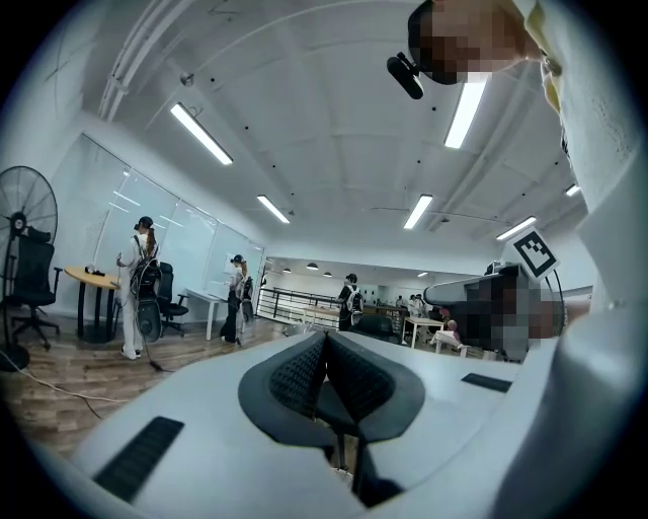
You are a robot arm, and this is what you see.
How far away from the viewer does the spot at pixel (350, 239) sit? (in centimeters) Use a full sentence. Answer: In camera coordinates, the spot at pixel (350, 239) has a depth of 562.2 centimeters.
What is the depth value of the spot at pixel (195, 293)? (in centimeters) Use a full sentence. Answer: Measured from the camera, the spot at pixel (195, 293) is 264.5 centimeters away.
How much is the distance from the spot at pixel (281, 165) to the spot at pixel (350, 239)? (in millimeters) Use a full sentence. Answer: The actual distance between the spot at pixel (281, 165) and the spot at pixel (350, 239) is close to 3406 millimeters.
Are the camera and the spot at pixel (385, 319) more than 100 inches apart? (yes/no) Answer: no
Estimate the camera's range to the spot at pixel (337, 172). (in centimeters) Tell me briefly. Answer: The depth of the spot at pixel (337, 172) is 371.1 centimeters.
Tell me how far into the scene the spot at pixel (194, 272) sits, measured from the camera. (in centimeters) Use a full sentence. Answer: The spot at pixel (194, 272) lies at roughly 309.5 centimeters from the camera.
